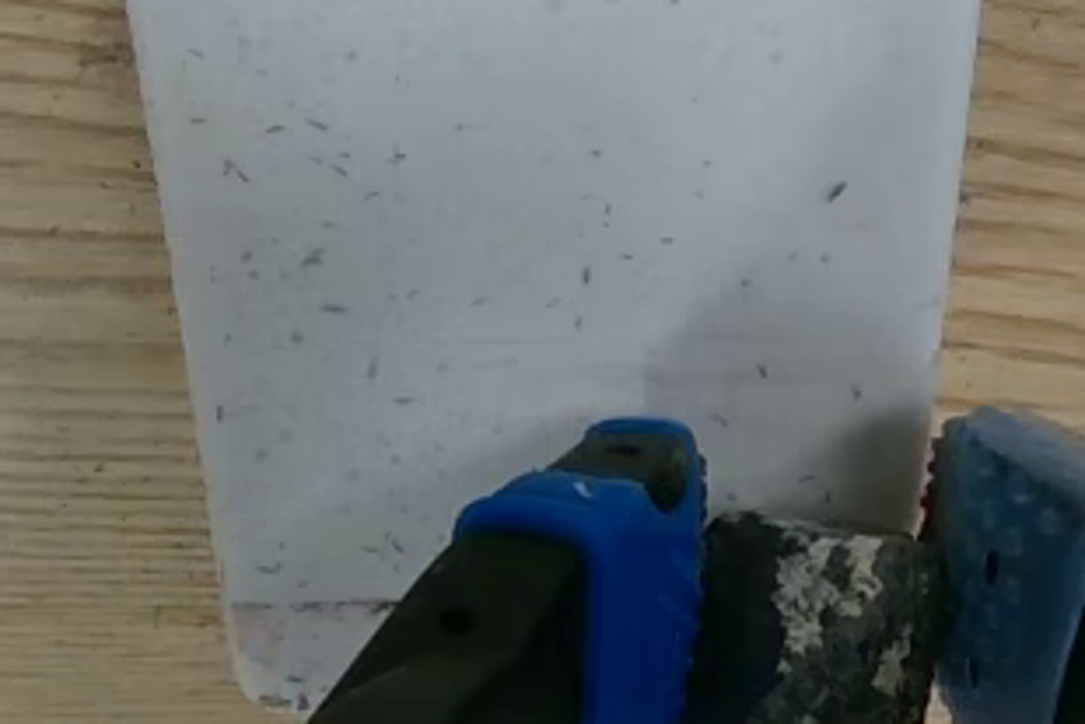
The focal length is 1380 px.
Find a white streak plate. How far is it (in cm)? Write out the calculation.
Location: (547, 78)
Edges: (155, 166), (960, 166)
Apparent span = 960 - 155 = 805 px
Real span ≈ 5.9 cm
Distance from the camera = focal length * real span / apparent span = 1380 * 5.9 / 805 = 10.1 cm
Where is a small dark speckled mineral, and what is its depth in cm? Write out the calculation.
Location: (803, 638)
Edges: (703, 634), (932, 666)
Apparent span = sqrt((932 - 703)^2 + (666 - 634)^2) = 231 px
Real span ≈ 2.2 cm
Distance from the camera = focal length * real span / apparent span = 1380 * 2.2 / 231 = 13.1 cm
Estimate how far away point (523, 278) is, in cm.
10.5
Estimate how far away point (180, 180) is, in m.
0.099
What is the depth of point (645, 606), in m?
0.118
